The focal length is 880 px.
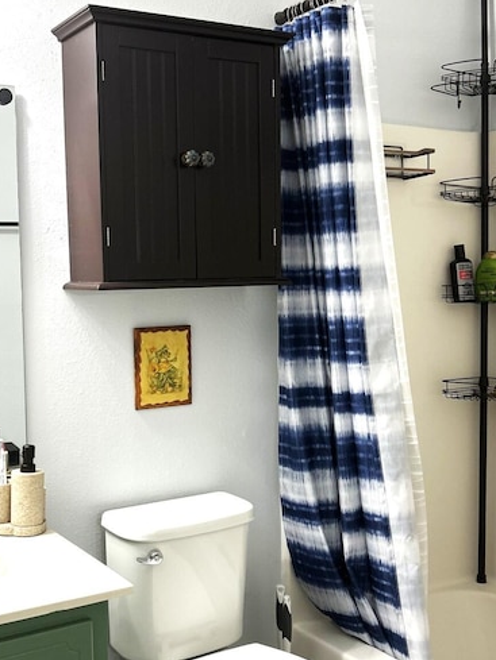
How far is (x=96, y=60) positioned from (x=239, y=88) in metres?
0.42

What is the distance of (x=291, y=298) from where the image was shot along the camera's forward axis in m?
2.58

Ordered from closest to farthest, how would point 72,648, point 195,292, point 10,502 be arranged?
point 72,648, point 10,502, point 195,292

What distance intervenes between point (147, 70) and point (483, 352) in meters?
1.61

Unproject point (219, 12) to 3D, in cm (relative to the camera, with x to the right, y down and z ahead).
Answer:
(-8, -91, 256)

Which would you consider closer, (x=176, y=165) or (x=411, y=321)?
(x=176, y=165)

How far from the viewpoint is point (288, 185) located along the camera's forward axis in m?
2.58

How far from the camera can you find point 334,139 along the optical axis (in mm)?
2387

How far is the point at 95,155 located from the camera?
7.08 feet

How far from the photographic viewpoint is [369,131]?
7.76ft

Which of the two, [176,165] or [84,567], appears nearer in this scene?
[84,567]

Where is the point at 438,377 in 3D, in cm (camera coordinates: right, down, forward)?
(66, 17, 313)

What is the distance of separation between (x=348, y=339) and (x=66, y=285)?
0.76 metres

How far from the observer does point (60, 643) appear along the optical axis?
1692 millimetres

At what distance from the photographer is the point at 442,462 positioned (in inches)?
124

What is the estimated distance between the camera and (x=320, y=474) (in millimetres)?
2565

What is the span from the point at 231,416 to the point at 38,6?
49.4 inches

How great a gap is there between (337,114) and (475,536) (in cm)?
167

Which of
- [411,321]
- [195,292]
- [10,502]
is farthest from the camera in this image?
[411,321]

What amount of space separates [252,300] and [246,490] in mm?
579

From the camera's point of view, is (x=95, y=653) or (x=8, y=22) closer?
(x=95, y=653)

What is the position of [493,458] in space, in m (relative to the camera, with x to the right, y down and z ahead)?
(0.88, 0.46, 3.22)

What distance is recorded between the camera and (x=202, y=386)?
2581 millimetres
